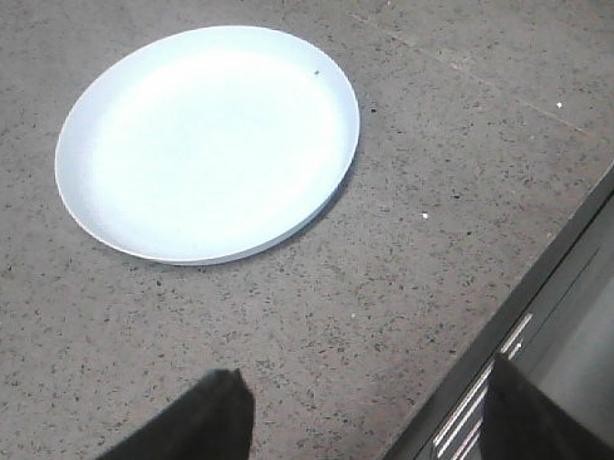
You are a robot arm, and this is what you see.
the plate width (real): 18.3 centimetres
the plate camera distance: 39.0 centimetres
